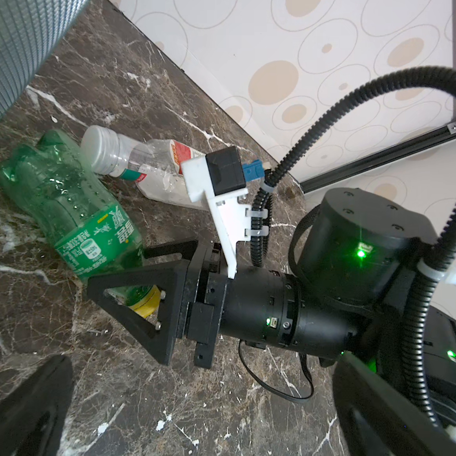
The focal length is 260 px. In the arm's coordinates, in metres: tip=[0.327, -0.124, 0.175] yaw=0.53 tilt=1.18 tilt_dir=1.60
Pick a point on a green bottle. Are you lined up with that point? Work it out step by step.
Green bottle: pixel (48, 178)
Spot straight below the gripper: (27, 368)
Gap right in the image ≈ -0.036 m (measured in the arm's xy plane; from this camera angle, the point appears right of the landing spot)
Gap up in the image ≈ 0.110 m
Image right, in the arm's axes = (cos(yaw), sin(yaw)) = (cos(0.53), sin(0.53)) = (0.863, 0.506)
Image up, in the arm's axes = (-sin(yaw), cos(yaw)) = (-0.506, 0.863)
Move = gap right × image right + gap up × image up = -0.036 × (0.863, 0.506) + 0.110 × (-0.506, 0.863) = (-0.087, 0.077) m
Target = tip + move = (0.327, -0.124) + (-0.087, 0.077) = (0.240, -0.047) m
Distance to move = √((-0.087)² + 0.077²) = 0.116 m
Lined up (within 0.02 m)? 0.116 ≥ 0.02, so no
